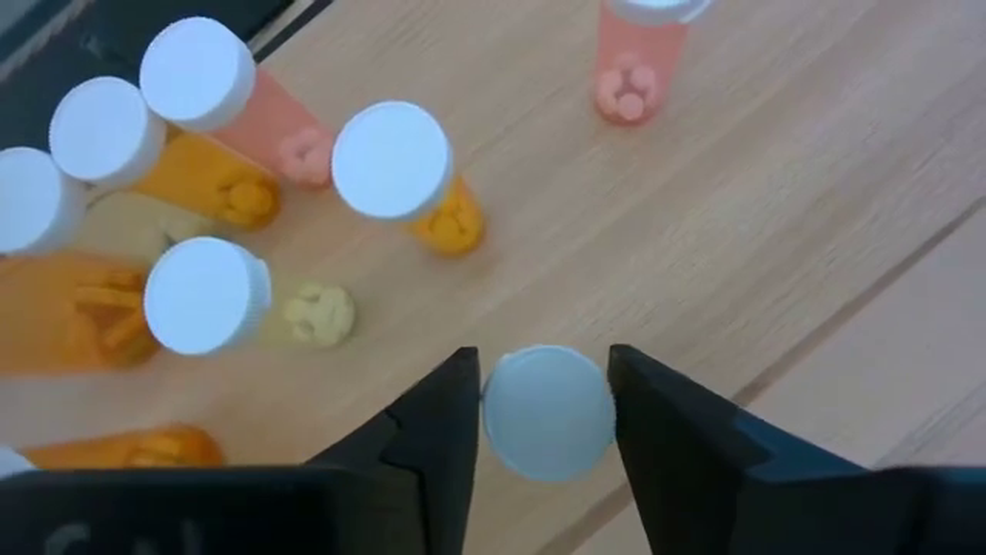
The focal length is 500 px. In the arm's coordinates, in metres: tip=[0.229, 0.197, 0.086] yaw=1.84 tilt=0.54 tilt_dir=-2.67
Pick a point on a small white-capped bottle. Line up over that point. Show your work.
Small white-capped bottle: at (221, 306)
Where the gripper would land: (549, 370)
Error right in the picture ≈ -0.069 m
Error up in the picture ≈ 0.014 m
Picture right, in the arm's axes = (cos(yaw), sin(yaw)) = (cos(1.84), sin(1.84)) = (-0.266, 0.964)
Picture up, in the arm's axes = (-sin(yaw), cos(yaw)) = (-0.964, -0.266)
Move = error right × picture right + error up × picture up = -0.069 × (-0.266, 0.964) + 0.014 × (-0.964, -0.266) = (0.005, -0.070) m
Target = tip + move = (0.229, 0.197) + (0.005, -0.070) = (0.234, 0.127) m
Length of the move = √(0.005² + (-0.070)²) = 0.070 m
Lined up before the move (within 0.02 m)? 0.070 ≥ 0.02, so no
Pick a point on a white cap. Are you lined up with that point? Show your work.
White cap: at (392, 151)
Where the gripper would land: (549, 370)
Error right in the picture ≈ -0.032 m
Error up in the picture ≈ 0.047 m
Picture right, in the arm's axes = (cos(yaw), sin(yaw)) = (cos(1.84), sin(1.84)) = (-0.266, 0.964)
Picture up, in the arm's axes = (-sin(yaw), cos(yaw)) = (-0.964, -0.266)
Move = error right × picture right + error up × picture up = -0.032 × (-0.266, 0.964) + 0.047 × (-0.964, -0.266) = (-0.037, -0.043) m
Target = tip + move = (0.229, 0.197) + (-0.037, -0.043) = (0.192, 0.154) m
Length of the move = √((-0.037)² + (-0.043)²) = 0.057 m
Lined up (within 0.02 m)? 0.057 ≥ 0.02, so no
